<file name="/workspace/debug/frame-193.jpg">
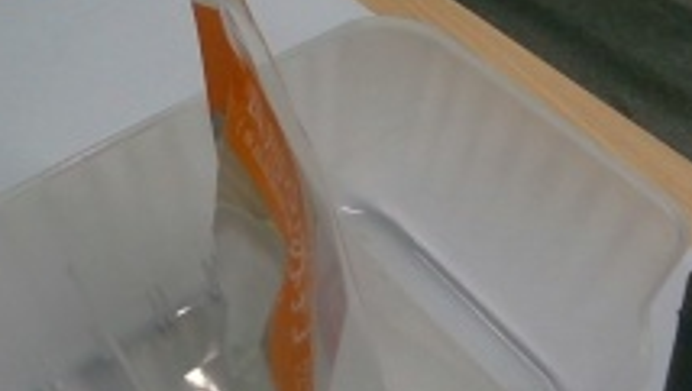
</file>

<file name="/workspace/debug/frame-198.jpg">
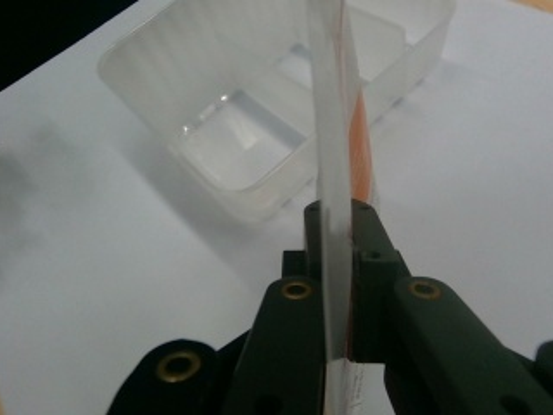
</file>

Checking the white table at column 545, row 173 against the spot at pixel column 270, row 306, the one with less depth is the spot at pixel column 270, row 306.
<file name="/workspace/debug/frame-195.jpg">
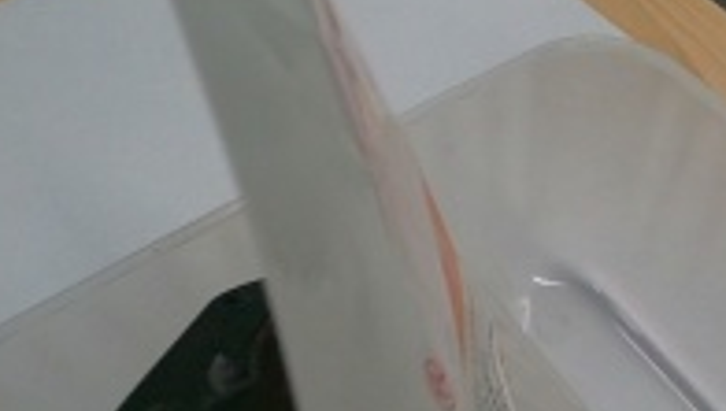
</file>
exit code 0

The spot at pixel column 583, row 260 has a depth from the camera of 25 cm.
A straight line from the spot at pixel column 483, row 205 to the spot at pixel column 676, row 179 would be 6 cm long.
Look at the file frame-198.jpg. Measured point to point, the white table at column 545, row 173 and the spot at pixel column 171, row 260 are 26 cm apart.
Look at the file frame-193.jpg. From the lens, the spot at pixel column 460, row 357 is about 27 cm away.
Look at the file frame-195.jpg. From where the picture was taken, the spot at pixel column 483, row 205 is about 24 cm away.
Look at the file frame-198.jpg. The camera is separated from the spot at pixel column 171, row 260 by 28 cm.
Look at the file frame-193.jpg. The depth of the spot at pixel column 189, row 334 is 27 cm.
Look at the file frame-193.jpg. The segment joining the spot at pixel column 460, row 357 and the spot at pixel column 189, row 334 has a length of 11 cm.
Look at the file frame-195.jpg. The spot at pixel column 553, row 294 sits 26 cm from the camera.
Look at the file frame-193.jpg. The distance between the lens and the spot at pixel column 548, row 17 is 141 cm.
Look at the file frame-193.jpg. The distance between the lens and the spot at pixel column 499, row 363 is 27 cm.
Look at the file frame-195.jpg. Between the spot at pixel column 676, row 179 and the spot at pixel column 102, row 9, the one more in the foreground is the spot at pixel column 676, row 179.
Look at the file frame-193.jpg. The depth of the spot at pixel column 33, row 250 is 21 cm.
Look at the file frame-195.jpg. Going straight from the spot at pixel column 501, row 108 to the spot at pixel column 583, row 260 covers 7 cm.
